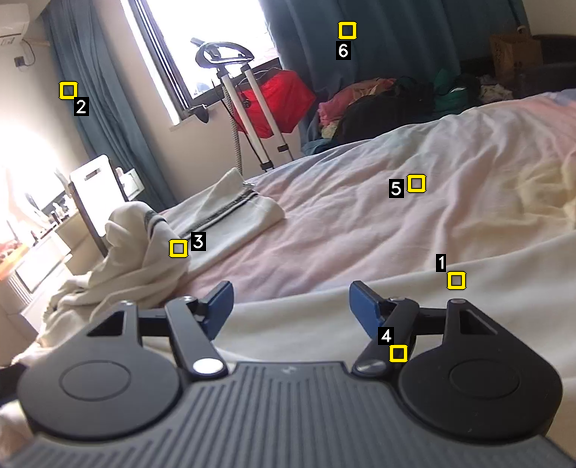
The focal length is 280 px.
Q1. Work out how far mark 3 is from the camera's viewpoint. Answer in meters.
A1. It's about 0.335 m away.

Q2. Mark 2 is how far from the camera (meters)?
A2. That's 1.343 m.

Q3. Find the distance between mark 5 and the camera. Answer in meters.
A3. About 0.332 m from the camera.

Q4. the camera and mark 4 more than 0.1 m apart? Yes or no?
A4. no

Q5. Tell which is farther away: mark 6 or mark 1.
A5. It would be mark 6.

